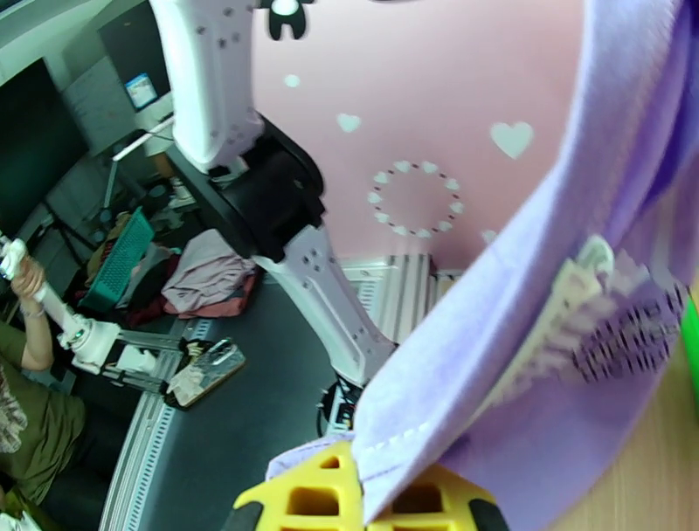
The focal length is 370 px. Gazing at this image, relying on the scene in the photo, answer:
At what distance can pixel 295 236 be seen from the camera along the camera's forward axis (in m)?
0.306

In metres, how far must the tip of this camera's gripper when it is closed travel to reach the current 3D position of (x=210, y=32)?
0.210

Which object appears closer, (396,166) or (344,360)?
(344,360)

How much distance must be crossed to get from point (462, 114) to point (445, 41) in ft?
0.403

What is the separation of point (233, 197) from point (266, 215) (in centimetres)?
3.0

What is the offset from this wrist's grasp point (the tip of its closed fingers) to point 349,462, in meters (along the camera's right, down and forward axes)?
(-0.005, -0.006, -0.013)

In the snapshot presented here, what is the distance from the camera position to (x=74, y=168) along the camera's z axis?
2.784m

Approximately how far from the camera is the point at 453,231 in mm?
683

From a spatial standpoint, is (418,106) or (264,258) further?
(418,106)

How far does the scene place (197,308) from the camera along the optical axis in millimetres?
754

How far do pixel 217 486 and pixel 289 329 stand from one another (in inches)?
12.93

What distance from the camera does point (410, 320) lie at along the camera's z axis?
0.636 m

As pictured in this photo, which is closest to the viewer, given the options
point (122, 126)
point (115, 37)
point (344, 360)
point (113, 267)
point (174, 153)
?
point (174, 153)

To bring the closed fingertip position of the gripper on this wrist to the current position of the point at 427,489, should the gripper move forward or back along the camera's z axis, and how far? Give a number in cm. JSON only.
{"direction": "back", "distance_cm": 2.2}

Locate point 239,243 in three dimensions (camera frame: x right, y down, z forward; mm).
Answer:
(-96, -25, 280)

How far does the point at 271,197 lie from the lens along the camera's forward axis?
282 mm

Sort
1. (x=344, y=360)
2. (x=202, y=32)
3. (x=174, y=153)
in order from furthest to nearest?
(x=344, y=360)
(x=174, y=153)
(x=202, y=32)

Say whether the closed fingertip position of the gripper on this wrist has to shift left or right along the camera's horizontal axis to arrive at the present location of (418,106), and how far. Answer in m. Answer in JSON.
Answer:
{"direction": "right", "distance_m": 0.084}

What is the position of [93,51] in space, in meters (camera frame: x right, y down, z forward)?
(-2.475, -2.067, 2.094)

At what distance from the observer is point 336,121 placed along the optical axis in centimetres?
56.6

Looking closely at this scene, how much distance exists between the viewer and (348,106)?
0.542m

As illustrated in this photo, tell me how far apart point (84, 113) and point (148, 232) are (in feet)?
9.893

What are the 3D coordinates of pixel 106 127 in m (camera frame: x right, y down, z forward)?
(-2.547, -1.465, 2.710)

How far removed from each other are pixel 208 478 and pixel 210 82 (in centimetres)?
58.2

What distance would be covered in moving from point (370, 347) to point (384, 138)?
1.152ft

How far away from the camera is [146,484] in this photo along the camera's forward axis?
50.8 cm

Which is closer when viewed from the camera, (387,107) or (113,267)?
(387,107)
